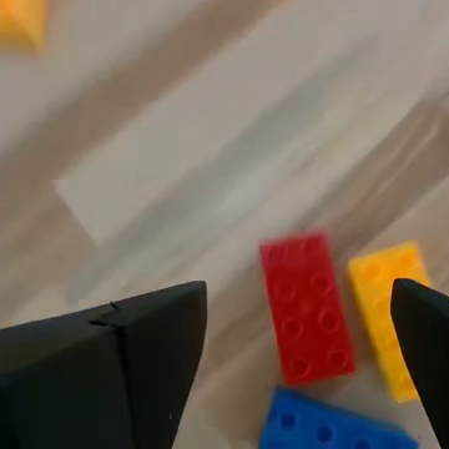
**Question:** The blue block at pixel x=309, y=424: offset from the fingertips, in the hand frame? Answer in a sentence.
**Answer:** Shift 12 mm right, 92 mm down and 46 mm forward.

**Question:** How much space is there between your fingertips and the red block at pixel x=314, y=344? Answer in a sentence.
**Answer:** The gap is 90 mm.

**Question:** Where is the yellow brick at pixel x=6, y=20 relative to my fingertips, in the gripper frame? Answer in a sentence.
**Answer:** The hand-frame displacement from the fingertips to the yellow brick at pixel x=6, y=20 is 153 mm left, 88 mm up and 152 mm forward.

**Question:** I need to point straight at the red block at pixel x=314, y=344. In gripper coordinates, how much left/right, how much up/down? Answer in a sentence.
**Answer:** The in-plane displacement from the gripper axis to the red block at pixel x=314, y=344 amounts to 15 mm right and 62 mm down.

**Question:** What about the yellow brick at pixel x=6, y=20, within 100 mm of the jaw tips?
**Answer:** Nope.

